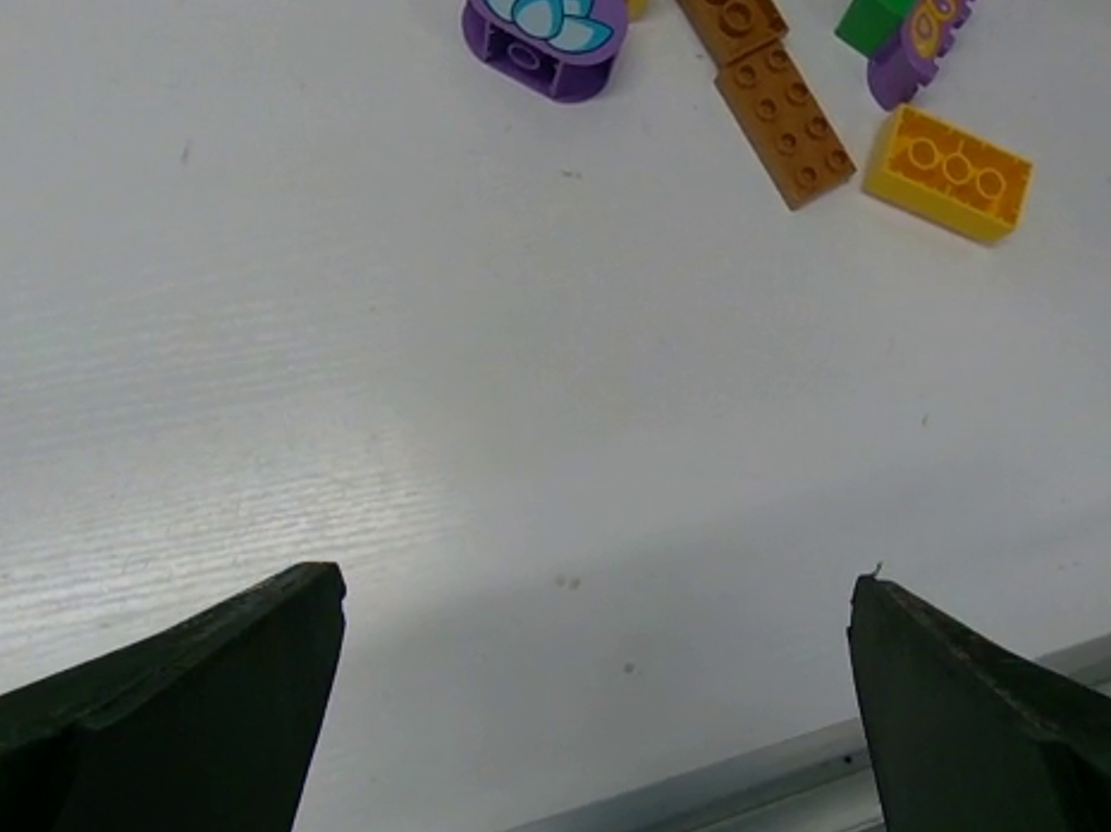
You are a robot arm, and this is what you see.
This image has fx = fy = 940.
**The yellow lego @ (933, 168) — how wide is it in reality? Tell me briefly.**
Probably around 3.7 cm.

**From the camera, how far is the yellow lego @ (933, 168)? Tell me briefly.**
Roughly 38.8 cm from the viewpoint.

